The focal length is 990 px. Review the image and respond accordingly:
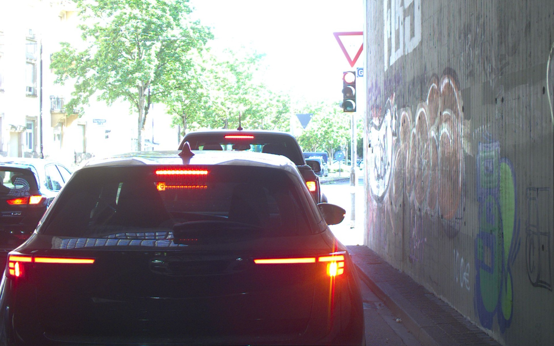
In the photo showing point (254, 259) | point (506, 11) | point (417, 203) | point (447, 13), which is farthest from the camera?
point (417, 203)

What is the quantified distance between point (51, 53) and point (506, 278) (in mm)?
56065

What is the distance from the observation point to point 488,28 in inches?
313

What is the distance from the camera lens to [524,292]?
691cm

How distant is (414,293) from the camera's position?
34.3 feet

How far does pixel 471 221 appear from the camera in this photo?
865cm

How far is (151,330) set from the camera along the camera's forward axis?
14.3 feet

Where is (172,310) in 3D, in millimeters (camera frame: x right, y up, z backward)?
(-442, -603, -4238)

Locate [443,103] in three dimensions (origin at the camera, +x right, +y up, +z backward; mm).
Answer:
(1688, 658, -9891)

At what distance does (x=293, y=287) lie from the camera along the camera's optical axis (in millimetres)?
4518

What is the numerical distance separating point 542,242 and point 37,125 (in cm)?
5455

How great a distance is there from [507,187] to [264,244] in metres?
3.46

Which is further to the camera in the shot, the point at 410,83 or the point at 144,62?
the point at 144,62

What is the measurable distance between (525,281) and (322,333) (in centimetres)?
286

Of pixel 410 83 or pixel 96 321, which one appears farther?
pixel 410 83

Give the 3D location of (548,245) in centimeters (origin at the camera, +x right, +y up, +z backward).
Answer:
(174, -48, -630)

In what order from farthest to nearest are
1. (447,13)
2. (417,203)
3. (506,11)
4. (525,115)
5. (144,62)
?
1. (144,62)
2. (417,203)
3. (447,13)
4. (506,11)
5. (525,115)

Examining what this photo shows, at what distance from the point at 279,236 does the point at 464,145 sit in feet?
15.4

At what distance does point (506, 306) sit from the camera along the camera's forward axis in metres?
7.35

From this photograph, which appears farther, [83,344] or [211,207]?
[211,207]

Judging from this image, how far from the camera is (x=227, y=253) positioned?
4338 mm

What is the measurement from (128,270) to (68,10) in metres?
59.8

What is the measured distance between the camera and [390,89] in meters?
13.8
